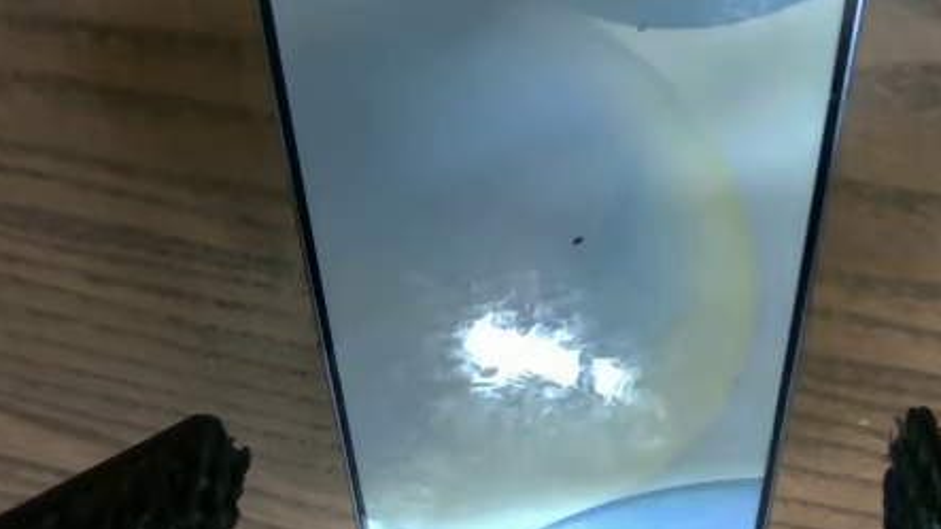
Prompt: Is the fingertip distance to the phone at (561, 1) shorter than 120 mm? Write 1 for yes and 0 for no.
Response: 1

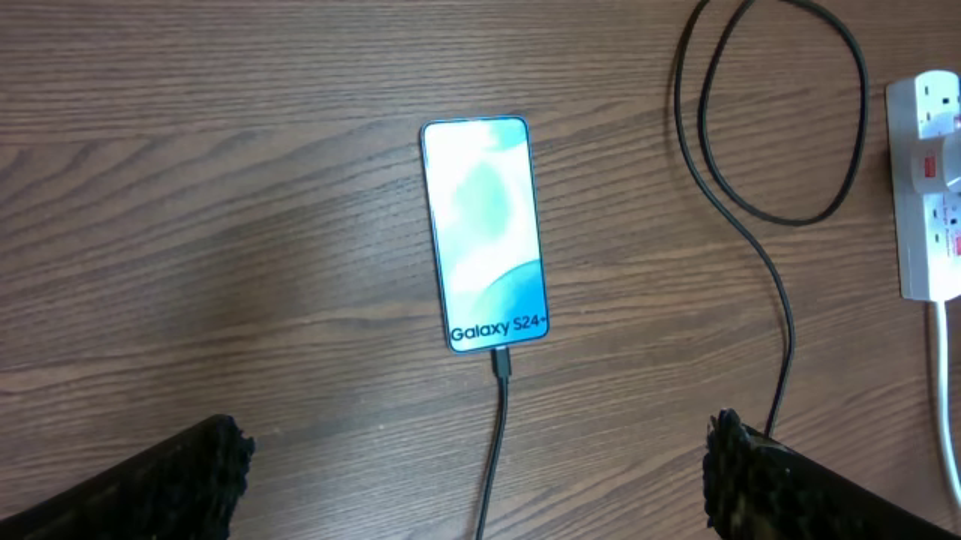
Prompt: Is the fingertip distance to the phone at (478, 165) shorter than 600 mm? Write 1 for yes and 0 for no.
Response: 1

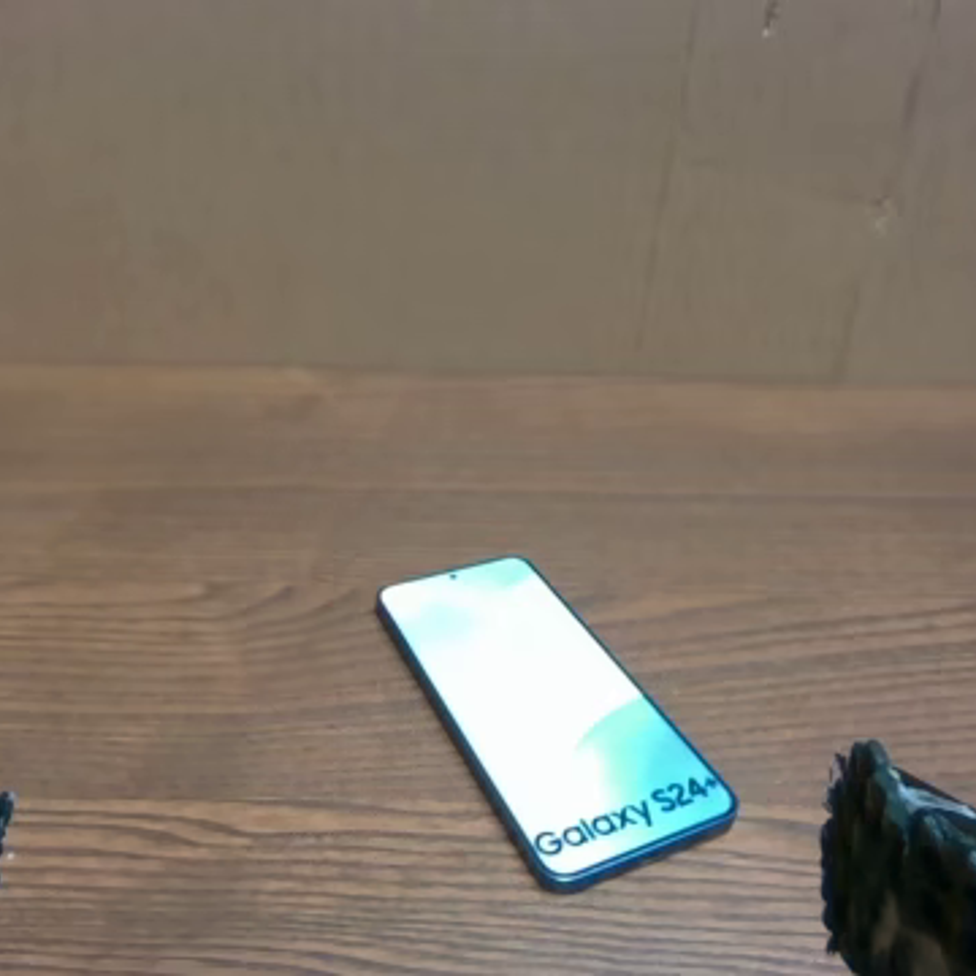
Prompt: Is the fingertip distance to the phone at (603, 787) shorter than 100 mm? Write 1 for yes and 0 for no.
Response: 0

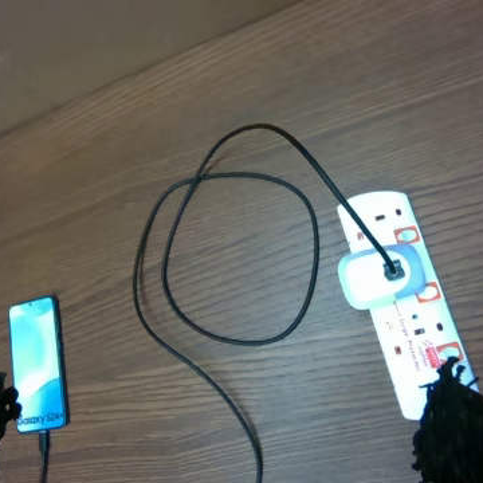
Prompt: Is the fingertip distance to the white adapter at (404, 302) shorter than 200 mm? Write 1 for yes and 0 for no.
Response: 0

